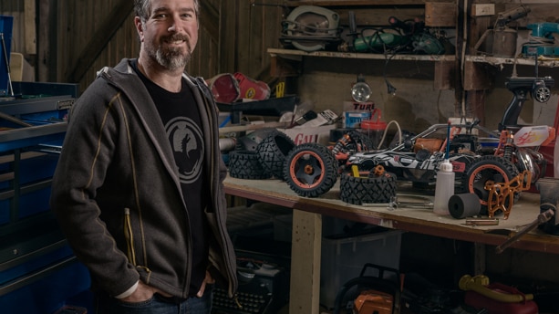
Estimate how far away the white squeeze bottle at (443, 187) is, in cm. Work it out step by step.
Edge pixels: (447, 159), (442, 216)
True size ≈ 19.7 cm
Size in the image = sqrt((447 - 442)^2 + (216 - 159)^2) = 57 px
Focal length ≈ 750 px
Distance from the camera = focal length * true size / size in the image = 750 * 19.7 / 57 = 259.2 cm
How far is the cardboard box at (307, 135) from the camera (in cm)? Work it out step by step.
Edge pixels: (279, 129), (335, 127)
True size ≈ 27.1 cm
Size in the image = sqrt((335 - 279)^2 + (129 - 127)^2) = 56 px
Distance from the camera = focal length * true size / size in the image = 750 * 27.1 / 56 = 362.9 cm
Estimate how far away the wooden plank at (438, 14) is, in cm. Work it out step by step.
Edge pixels: (424, 14), (457, 14)
True size ≈ 15.5 cm
Size in the image = 457 - 424 = 33 px
Distance from the camera = focal length * true size / size in the image = 750 * 15.5 / 33 = 352.3 cm
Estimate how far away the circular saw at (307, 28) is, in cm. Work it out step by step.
Edge pixels: (282, 27), (339, 27)
True size ≈ 30.2 cm
Size in the image = 339 - 282 = 57 px
Distance from the camera = focal length * true size / size in the image = 750 * 30.2 / 57 = 397.4 cm
